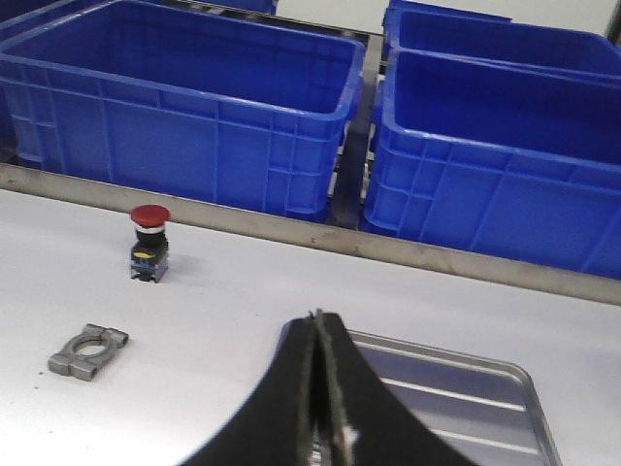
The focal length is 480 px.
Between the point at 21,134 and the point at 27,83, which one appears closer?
the point at 27,83

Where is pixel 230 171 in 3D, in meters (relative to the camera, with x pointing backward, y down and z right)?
(-0.590, -0.062, -0.095)

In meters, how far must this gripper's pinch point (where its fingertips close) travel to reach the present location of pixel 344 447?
0.05

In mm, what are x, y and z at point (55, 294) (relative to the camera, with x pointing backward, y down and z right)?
(-474, 72, -247)

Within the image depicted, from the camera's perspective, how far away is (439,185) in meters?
0.55

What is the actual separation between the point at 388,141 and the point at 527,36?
69.0cm

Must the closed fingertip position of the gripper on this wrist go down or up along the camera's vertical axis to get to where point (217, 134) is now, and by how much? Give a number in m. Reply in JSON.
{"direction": "up", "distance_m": 0.134}

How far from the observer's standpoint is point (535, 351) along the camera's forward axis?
1.637ft

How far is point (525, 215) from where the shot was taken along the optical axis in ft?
1.84

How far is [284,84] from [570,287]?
537 millimetres

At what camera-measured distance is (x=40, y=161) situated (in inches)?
24.74

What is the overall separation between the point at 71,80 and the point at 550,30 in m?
0.94

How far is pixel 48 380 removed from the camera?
38.4 centimetres

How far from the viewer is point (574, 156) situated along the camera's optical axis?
2.698 feet

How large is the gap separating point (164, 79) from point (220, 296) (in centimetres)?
51.1

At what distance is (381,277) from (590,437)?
256 mm

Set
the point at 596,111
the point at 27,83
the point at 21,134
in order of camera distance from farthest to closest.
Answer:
the point at 596,111 > the point at 21,134 > the point at 27,83

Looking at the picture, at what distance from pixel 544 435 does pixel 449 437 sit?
0.08 meters

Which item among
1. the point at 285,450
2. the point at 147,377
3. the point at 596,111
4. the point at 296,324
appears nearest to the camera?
the point at 285,450

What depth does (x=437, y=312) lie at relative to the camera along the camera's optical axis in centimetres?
53.5

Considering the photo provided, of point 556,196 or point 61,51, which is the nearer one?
point 556,196

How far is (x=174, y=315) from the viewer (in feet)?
1.55

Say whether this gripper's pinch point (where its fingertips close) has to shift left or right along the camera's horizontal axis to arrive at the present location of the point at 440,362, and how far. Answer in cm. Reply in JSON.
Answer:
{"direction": "right", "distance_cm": 12.4}

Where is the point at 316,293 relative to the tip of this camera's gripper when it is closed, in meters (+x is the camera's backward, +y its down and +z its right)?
(-0.419, 0.049, 0.007)

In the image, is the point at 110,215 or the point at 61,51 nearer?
the point at 110,215

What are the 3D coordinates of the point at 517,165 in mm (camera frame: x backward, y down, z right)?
(-525, -61, 229)

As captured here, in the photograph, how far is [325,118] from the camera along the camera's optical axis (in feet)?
1.72
